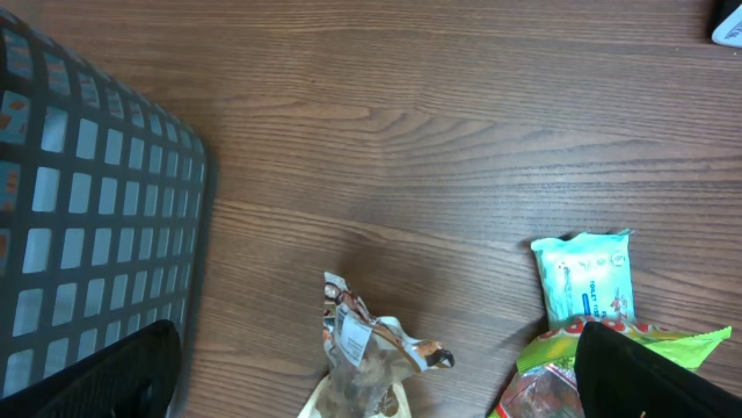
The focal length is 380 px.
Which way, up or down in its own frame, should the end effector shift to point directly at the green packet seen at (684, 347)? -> Go down.
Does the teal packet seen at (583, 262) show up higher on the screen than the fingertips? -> Yes.
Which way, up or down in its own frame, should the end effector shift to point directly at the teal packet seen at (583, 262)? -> Shift down.
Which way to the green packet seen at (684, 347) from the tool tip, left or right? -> Right, that's it.
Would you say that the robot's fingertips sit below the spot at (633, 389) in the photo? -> No.
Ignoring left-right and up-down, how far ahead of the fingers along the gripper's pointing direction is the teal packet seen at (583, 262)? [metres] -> 0.201 m forward.
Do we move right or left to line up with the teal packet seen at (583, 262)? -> Confirmed: right.
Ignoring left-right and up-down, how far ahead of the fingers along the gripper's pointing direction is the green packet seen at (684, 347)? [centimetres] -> Still 12.5 cm.
